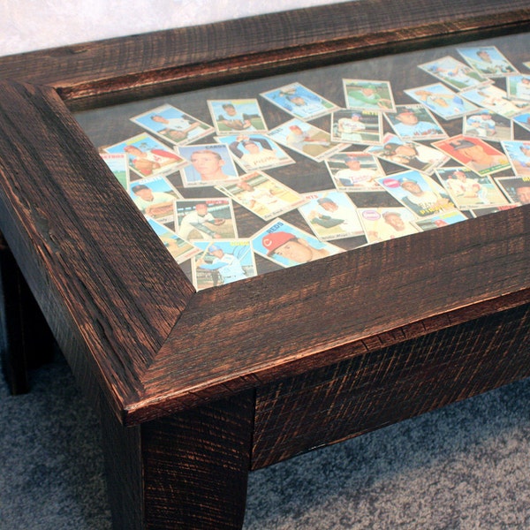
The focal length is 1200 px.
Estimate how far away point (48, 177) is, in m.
1.250
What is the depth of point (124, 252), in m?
1.170
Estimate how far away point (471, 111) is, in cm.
147.4
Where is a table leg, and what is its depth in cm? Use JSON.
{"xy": [181, 467], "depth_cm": 115.0}
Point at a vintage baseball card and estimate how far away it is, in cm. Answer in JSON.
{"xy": [290, 245], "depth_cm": 122.0}
